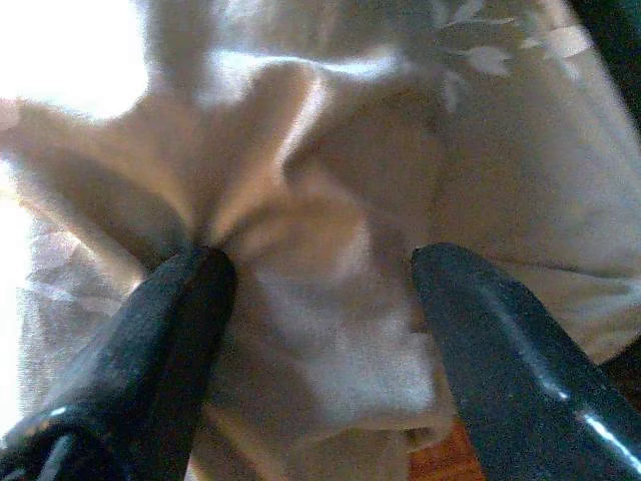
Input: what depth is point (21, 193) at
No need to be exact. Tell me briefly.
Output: Seen from the camera, point (21, 193) lies at a depth of 3 inches.
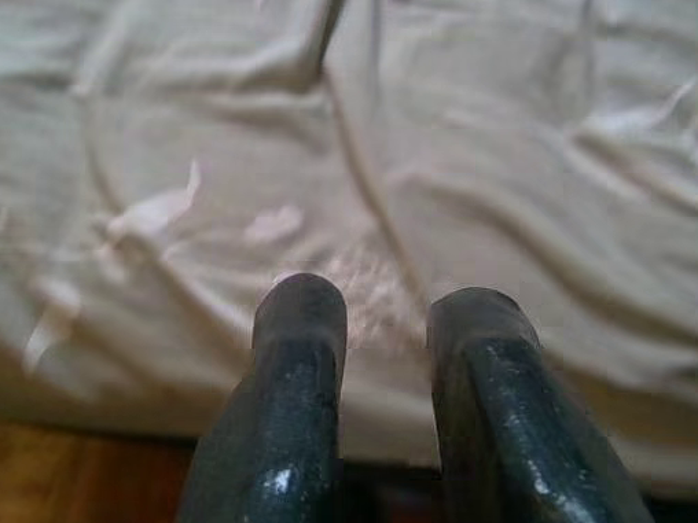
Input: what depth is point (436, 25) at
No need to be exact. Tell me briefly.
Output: Seen from the camera, point (436, 25) lies at a depth of 13 inches.
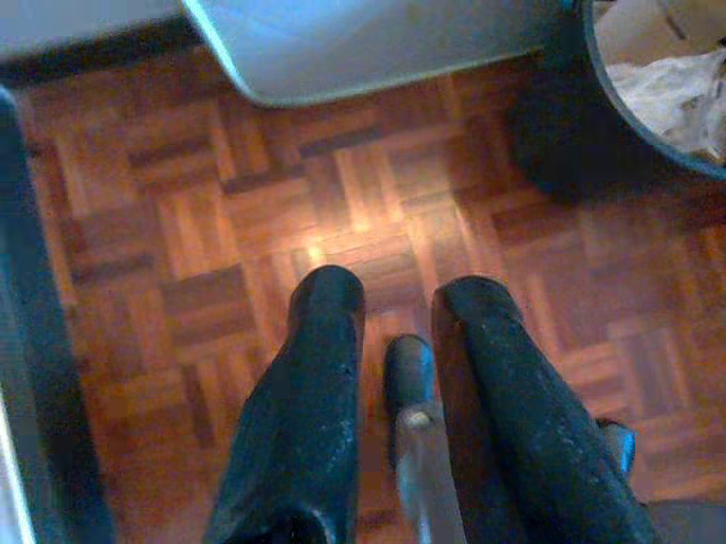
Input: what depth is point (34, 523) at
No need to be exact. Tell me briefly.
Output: Seen from the camera, point (34, 523) lies at a depth of 22 inches.
